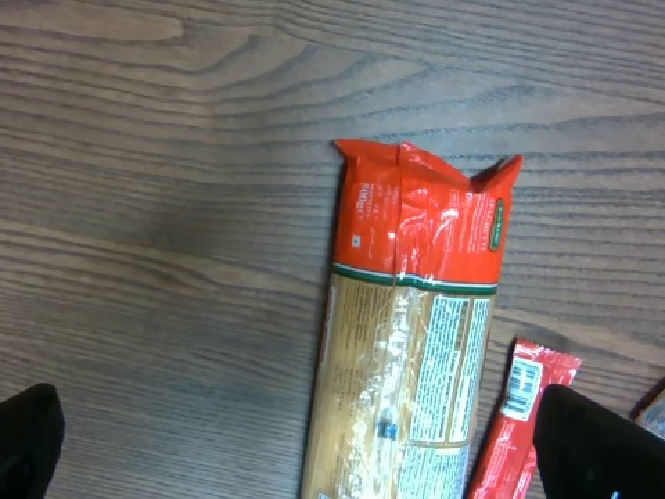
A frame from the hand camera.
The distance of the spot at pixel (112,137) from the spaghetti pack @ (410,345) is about 189 mm.
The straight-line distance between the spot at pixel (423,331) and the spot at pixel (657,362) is 149 mm.
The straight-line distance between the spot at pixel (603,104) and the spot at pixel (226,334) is 236 mm.
